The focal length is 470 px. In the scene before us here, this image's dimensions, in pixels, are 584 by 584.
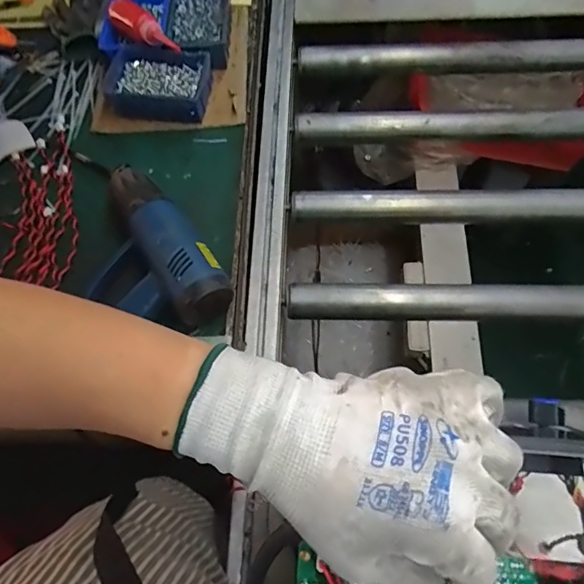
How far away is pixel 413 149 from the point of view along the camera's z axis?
3.159 feet

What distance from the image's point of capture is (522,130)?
2.394ft

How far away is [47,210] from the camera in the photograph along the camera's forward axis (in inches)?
25.73

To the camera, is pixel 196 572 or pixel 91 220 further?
pixel 91 220

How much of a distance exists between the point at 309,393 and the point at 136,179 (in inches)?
19.26

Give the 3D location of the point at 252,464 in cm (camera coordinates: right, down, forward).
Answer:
(-1.7, 7.3, 19.9)

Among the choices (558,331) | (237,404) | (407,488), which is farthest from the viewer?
(558,331)

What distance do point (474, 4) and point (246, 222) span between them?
1.898 feet

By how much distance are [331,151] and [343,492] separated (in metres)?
1.017

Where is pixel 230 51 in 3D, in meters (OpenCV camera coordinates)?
(-0.102, -0.402, 0.779)

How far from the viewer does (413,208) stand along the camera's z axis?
0.678 metres

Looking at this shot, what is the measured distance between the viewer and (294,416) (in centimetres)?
20.5

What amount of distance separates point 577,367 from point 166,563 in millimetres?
1288

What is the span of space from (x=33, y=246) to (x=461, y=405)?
603 mm

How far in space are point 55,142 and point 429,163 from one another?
27.27 inches

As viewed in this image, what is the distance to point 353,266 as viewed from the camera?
1344 millimetres

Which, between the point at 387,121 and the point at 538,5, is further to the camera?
the point at 538,5

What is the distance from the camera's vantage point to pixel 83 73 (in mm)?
791

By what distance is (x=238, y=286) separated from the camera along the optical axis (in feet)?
1.961

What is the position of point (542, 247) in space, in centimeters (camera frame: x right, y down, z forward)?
(79.7, -14.2, 148.8)

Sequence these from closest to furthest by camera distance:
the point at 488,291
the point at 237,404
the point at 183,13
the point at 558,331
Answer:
the point at 237,404 → the point at 488,291 → the point at 183,13 → the point at 558,331

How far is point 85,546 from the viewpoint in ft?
1.256
